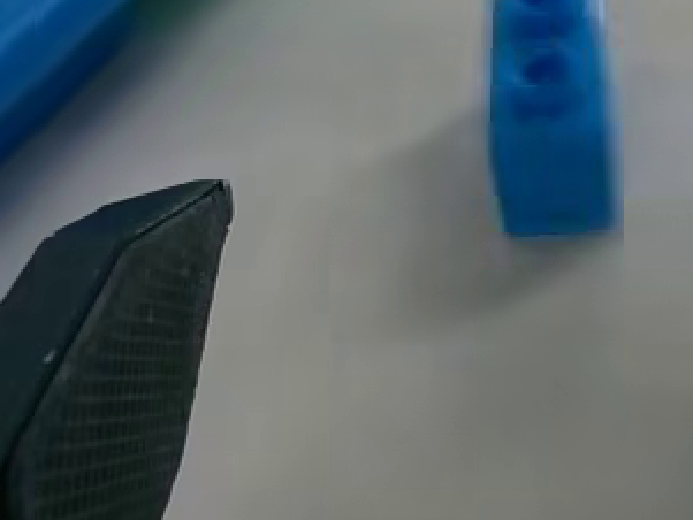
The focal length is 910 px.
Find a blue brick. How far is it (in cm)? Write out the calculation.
Location: (551, 123)
Edges: (491, 107), (608, 101)
Size in the image = sqrt((608 - 491)**2 + (107 - 101)**2) = 117 px
True size ~ 1.4 cm
Distance = focal length * true size / size in the image = 910 * 1.4 / 117 = 10.9 cm
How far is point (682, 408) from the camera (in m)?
0.103
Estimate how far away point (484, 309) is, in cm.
11.9
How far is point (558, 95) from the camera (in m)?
0.111
